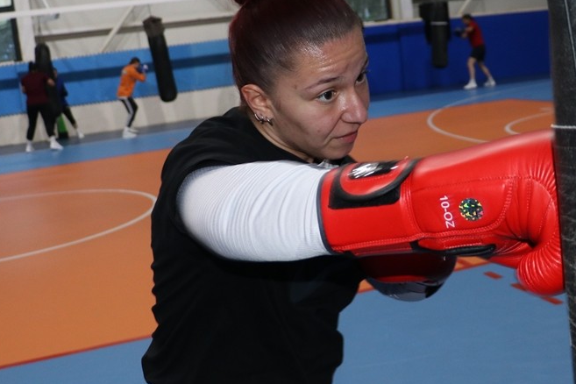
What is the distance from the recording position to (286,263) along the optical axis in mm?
1566

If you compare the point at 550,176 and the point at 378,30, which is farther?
the point at 378,30

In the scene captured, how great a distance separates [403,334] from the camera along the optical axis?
4.40 metres

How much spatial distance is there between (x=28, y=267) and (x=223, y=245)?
579 cm

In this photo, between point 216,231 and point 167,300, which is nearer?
point 216,231

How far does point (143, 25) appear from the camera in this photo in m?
16.2

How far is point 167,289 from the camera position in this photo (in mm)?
1553

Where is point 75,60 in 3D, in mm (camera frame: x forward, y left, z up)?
(16232, 3971, 2469)

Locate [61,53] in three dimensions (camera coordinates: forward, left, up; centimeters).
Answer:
(1652, 430, 264)

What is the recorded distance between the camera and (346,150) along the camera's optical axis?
1617 mm

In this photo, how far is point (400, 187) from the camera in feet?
3.46

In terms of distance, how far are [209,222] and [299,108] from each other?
1.49ft

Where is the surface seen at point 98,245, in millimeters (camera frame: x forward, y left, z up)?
(6933, 1510, -431)

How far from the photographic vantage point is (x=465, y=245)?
108 centimetres

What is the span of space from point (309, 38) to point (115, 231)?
240 inches

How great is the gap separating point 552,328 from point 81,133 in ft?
45.2

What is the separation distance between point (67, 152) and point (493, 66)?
382 inches

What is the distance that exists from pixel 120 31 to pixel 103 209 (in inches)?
353

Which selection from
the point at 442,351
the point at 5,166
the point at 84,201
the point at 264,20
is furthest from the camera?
the point at 5,166

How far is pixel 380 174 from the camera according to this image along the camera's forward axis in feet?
3.55

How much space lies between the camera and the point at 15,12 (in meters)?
14.6

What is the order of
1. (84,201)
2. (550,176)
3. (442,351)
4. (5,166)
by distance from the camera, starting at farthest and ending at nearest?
1. (5,166)
2. (84,201)
3. (442,351)
4. (550,176)

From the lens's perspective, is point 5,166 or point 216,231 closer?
point 216,231
